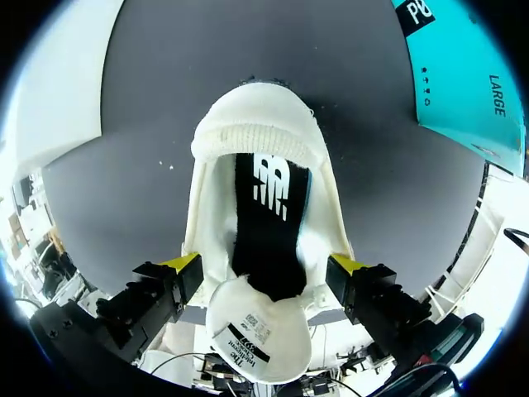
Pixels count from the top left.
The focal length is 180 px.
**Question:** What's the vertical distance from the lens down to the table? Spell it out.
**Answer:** seventeen centimetres

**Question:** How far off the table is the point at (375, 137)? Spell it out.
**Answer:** zero centimetres

